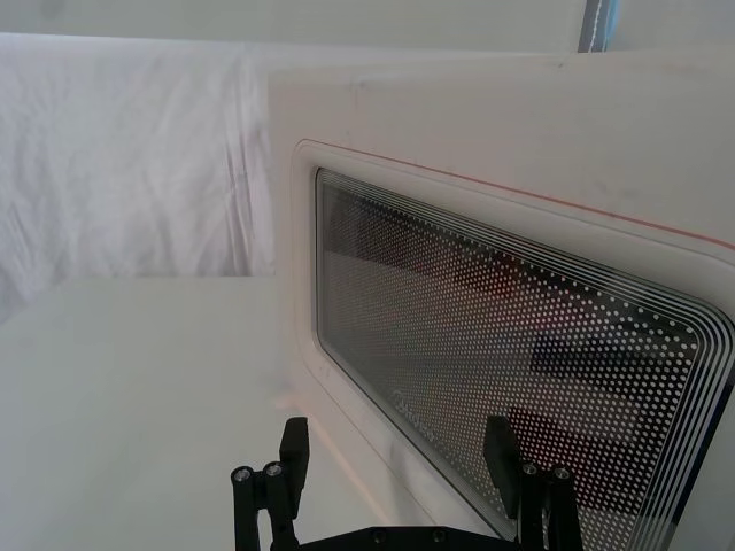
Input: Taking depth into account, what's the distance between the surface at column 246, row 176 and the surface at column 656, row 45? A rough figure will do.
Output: They're about 81 centimeters apart.
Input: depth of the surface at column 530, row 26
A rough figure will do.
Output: The depth is 84 centimeters.
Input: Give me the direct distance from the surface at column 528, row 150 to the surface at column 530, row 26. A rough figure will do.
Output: The distance is about 86 centimeters.
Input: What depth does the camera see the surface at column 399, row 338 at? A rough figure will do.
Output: It's roughly 24 centimeters from the lens.
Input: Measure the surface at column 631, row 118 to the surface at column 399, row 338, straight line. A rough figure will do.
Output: 15 centimeters or so.
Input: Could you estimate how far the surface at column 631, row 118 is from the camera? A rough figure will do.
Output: 12 centimeters.
